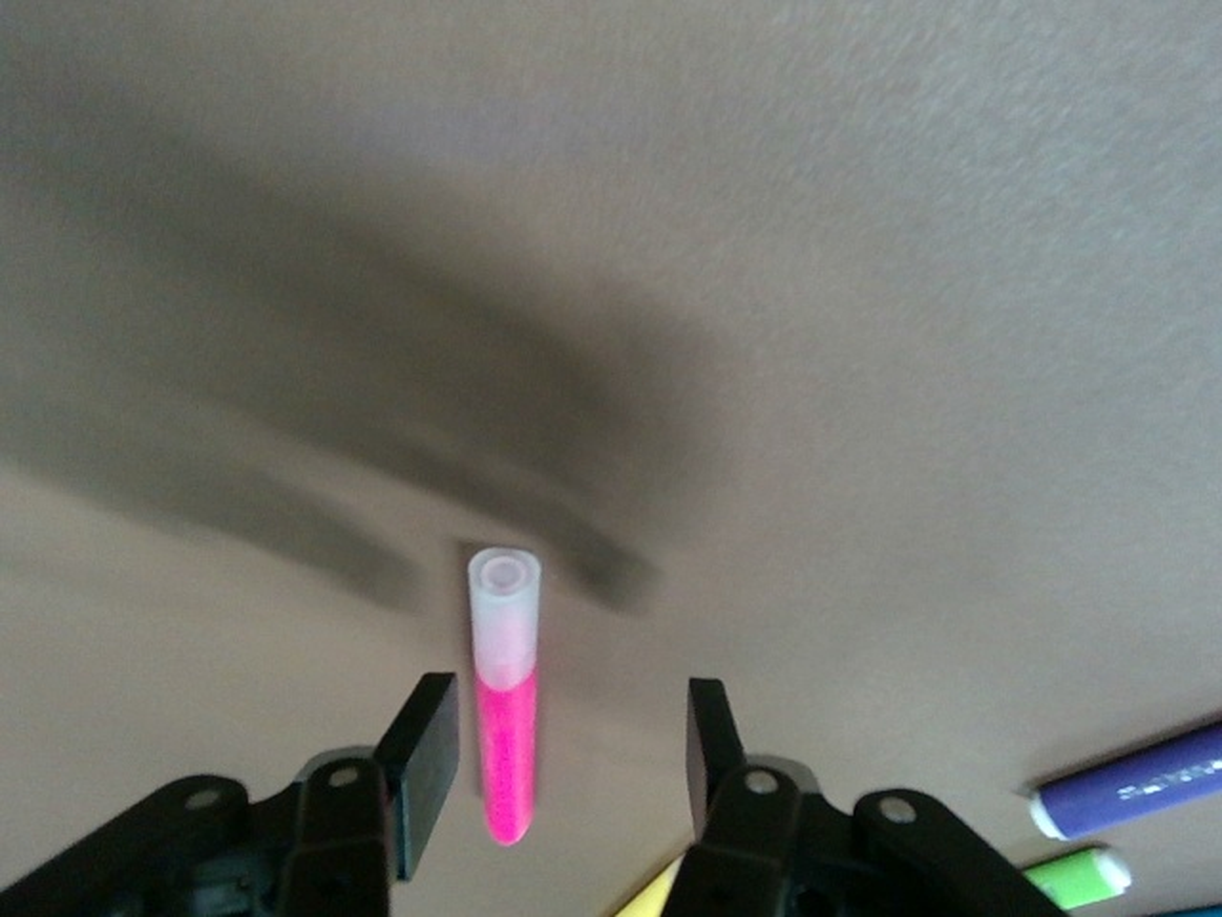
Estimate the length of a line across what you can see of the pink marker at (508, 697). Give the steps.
Real size ≈ 1.5 cm
Edge pixels: (478, 697), (535, 697)
Size in the image = 535 − 478 = 57 px
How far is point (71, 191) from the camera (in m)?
0.11
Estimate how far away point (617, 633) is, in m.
0.18
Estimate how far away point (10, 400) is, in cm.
13.7
